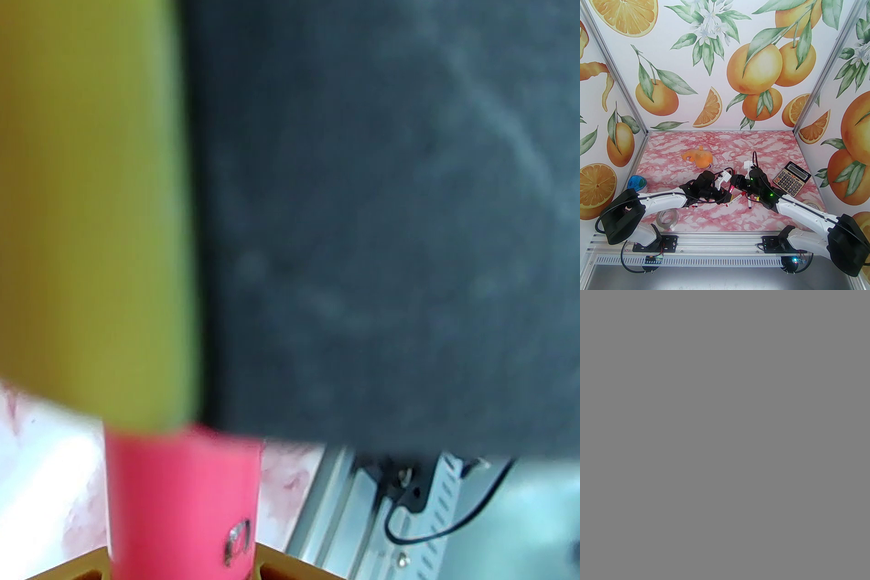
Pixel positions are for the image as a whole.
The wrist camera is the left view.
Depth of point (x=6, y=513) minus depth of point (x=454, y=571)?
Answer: -8.0 in
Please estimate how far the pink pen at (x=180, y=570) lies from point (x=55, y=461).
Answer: 5.9 in
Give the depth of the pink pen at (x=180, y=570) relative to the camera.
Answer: 2.2 in
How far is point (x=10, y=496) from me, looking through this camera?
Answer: 6.7 in
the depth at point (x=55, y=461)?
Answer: 7.4 in
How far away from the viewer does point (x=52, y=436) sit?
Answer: 7.5 in
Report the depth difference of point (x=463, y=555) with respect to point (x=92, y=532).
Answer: 7.8 in
